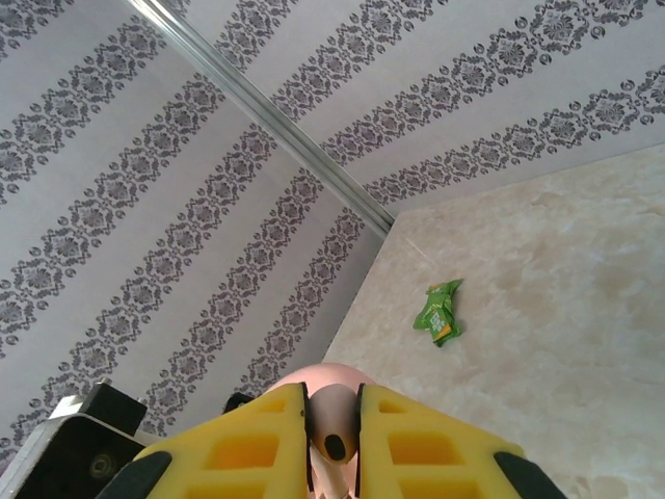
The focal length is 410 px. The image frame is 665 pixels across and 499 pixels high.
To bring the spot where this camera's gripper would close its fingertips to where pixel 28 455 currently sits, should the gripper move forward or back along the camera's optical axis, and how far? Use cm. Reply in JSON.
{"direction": "forward", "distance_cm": 4.3}

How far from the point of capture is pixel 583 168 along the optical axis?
58.8cm

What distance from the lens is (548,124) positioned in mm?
569

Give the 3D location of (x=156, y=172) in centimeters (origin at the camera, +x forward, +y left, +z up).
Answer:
(71.9, 31.1, 14.5)

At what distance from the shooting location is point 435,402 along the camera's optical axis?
0.527 metres

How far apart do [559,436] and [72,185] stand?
742 mm

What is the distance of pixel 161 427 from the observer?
2.244ft

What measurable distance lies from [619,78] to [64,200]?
2.584 ft

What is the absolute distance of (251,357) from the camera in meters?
0.780

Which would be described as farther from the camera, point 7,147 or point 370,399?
point 7,147

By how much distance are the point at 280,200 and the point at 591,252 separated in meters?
0.562

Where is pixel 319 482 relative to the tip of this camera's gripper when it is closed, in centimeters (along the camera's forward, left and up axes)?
(1.9, 0.4, -2.8)

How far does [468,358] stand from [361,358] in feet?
0.725

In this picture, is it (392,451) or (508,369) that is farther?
(508,369)

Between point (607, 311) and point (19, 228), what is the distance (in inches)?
31.01

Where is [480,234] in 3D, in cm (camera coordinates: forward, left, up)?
(67.2, -24.3, 3.2)

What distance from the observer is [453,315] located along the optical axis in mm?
593

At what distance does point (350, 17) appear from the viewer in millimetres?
580

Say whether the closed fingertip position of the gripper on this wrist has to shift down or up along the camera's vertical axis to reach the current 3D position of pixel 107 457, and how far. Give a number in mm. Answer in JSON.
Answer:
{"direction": "down", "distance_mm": 37}

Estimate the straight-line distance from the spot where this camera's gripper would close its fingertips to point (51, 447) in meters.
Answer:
0.105

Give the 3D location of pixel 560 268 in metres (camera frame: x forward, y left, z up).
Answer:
(0.511, -0.287, -0.019)

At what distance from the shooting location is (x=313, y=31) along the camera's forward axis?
63.2cm

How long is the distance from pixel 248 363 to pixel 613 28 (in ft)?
2.397

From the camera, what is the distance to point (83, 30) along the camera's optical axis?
675 mm

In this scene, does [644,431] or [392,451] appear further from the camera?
[644,431]

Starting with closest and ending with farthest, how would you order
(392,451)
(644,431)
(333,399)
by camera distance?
(392,451)
(333,399)
(644,431)

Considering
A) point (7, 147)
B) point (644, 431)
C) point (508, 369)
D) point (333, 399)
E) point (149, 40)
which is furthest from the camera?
point (149, 40)
